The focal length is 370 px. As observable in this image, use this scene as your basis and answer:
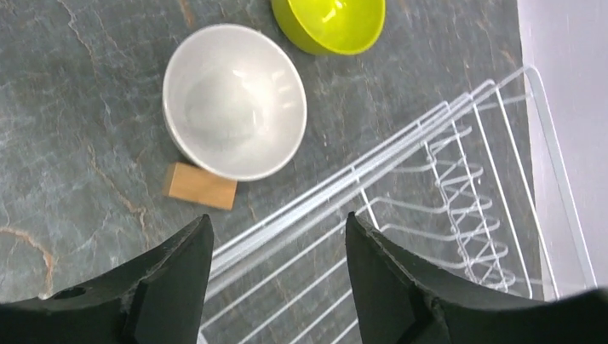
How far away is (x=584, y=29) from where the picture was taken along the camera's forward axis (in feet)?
1.836

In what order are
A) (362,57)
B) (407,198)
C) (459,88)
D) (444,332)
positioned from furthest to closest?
1. (459,88)
2. (407,198)
3. (362,57)
4. (444,332)

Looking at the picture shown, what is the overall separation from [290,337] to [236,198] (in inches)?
5.48

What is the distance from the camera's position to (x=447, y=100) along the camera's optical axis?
1.589ft

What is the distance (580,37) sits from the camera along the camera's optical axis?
564mm

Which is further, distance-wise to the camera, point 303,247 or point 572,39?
point 572,39

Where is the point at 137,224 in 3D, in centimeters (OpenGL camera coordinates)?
(-12.3, -3.9, -26.4)

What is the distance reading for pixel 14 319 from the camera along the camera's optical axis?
0.132 ft

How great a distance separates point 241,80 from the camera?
29.9 centimetres

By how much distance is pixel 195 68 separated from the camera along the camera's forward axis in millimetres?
272

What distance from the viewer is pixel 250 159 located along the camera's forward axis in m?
0.284

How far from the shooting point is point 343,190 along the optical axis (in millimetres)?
379

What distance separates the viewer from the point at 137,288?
0.074 meters

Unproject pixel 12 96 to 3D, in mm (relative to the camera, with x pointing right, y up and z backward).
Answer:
(-187, 49, -225)

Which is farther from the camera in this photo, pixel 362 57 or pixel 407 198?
pixel 407 198

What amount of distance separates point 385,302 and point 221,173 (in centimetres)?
17.8

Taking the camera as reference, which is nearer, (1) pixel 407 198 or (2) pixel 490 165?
(1) pixel 407 198

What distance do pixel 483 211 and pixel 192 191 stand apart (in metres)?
0.413

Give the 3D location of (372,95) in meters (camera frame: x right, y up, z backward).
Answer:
(0.074, 0.083, -0.409)

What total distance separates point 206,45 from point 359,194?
8.44 inches

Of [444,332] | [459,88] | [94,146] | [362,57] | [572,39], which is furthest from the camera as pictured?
[572,39]

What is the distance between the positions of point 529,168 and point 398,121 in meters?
0.299

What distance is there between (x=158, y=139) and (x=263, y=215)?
0.110m
